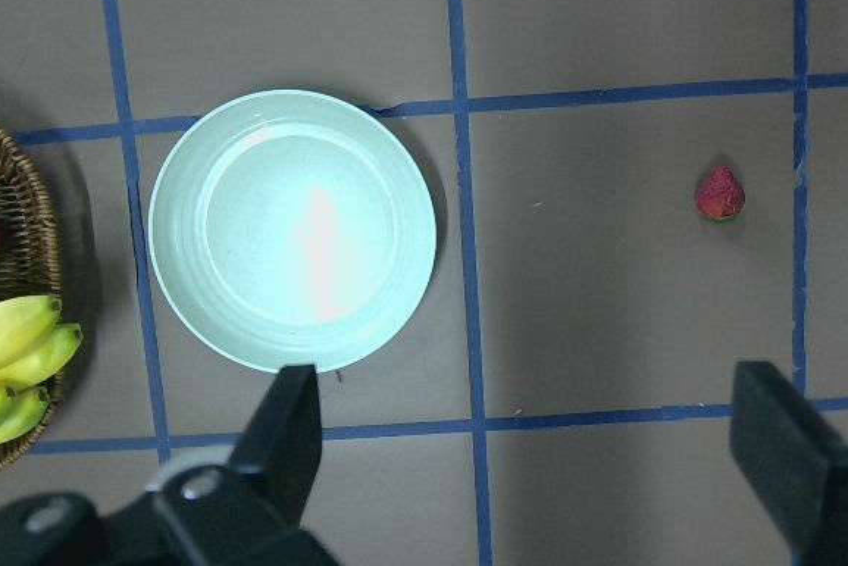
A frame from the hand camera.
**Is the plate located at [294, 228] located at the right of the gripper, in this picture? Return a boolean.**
False

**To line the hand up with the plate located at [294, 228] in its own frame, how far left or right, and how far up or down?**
Move 14.7 cm left and 4.2 cm down.

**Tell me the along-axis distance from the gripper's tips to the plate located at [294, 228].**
Roughly 32.5 cm ahead of the tips.

